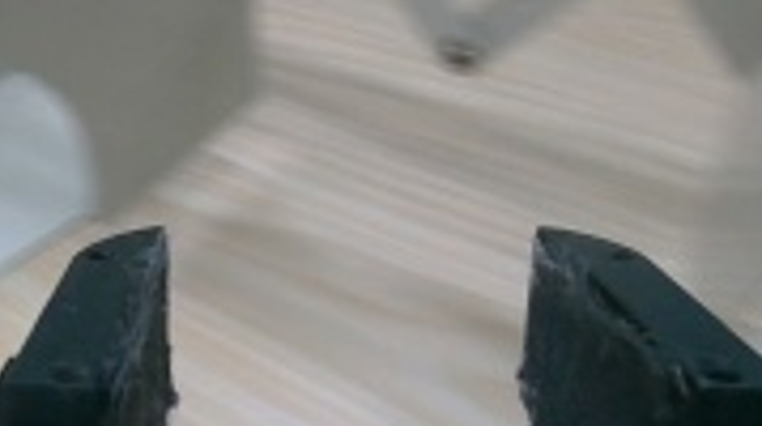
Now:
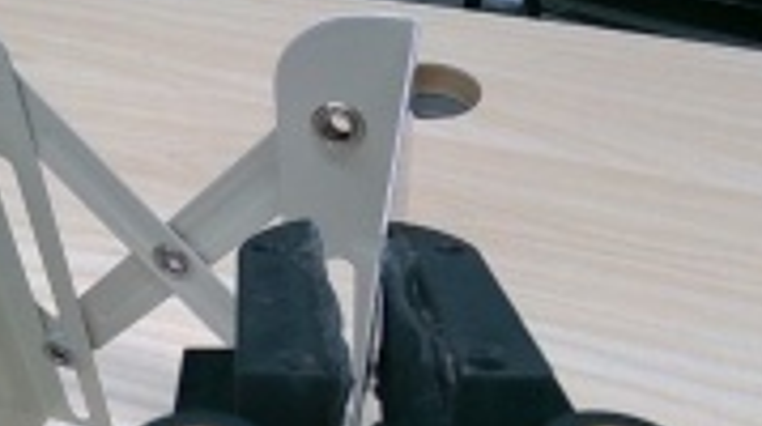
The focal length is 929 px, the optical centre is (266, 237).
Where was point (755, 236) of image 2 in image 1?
out of view
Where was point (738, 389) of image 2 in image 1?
out of view
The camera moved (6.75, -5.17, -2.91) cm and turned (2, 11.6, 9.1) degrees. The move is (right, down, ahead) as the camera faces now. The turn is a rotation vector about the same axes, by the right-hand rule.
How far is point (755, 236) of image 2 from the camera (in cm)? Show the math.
In image 1: out of view, so can't triangulate
Depth ~ 35.8 cm
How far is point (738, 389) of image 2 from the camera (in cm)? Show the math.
In image 1: out of view, so can't triangulate
Depth ~ 30.2 cm
